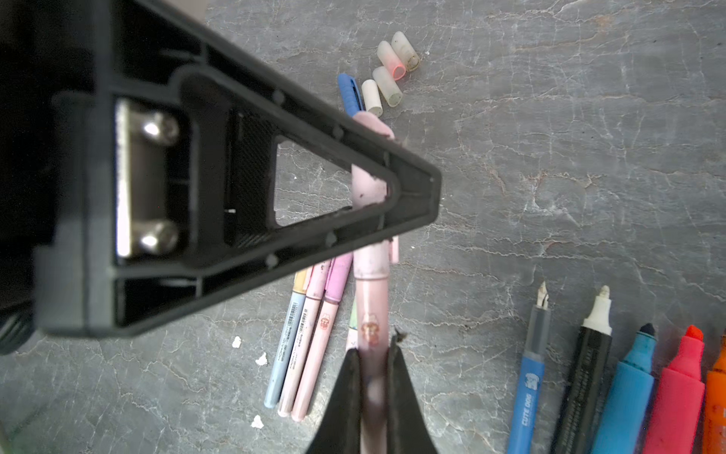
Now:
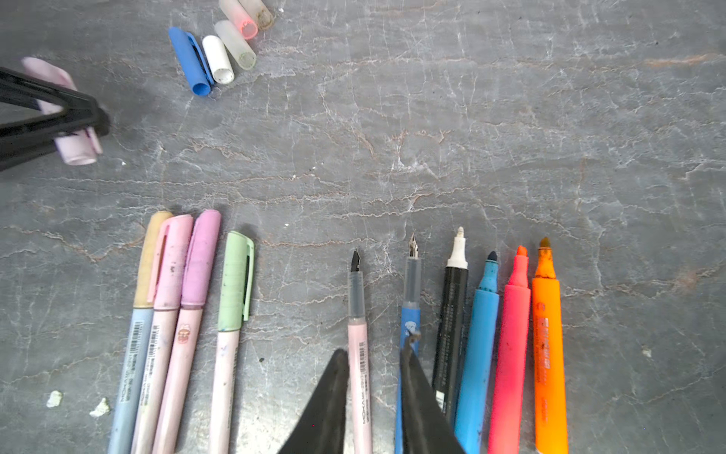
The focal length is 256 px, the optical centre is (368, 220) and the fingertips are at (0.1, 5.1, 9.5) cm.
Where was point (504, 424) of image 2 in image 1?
out of view
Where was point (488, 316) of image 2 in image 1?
[636, 398]
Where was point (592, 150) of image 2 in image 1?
out of view
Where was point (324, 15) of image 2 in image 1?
[467, 55]
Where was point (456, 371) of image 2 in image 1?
[584, 445]
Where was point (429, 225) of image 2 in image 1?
[563, 276]
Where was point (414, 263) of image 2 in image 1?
[541, 313]
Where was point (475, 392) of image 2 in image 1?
out of view
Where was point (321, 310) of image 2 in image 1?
[437, 334]
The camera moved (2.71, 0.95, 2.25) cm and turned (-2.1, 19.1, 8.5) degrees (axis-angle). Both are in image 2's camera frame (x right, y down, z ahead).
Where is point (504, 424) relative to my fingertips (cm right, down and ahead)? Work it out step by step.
Match in image 1: out of view, so can't triangulate
Estimated depth ≈ 14.3 cm
Right of the camera ≈ 7.6 cm
Down from the camera ≈ 10.6 cm
Offset = (right, down, depth) - fingertips = (7.6, 10.6, 14.3) - (0.1, 5.1, 9.5) = (7.5, 5.5, 4.8) cm
If I closed now, would that point be between the fingertips? no
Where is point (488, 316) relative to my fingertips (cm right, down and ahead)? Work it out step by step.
Match in image 1: (636, 398)
Lens distortion: small
Without the rotation = (636, 398) rotated by (2.1, -19.1, -8.5) degrees = (512, 320)
Parallax in x = 512 - 488 = 24 px
Pixels from centre = 512 - 368 = 144 px
Depth = (focal length · move right - pixels from centre · move ahead) / parallax = (256 · 2.71 - 144 · 2.25) / 24 = (693.76 - 324) / 24 = 369.76 / 24 = 15.4 cm
Right of the camera ≈ 7.2 cm
Down from the camera ≈ 5.4 cm
Offset = (right, down, depth) - fingertips = (7.2, 5.4, 15.4) - (0.1, 5.1, 9.5) = (7.1, 0.3, 5.9) cm
If I closed now, would that point be between the fingertips? no
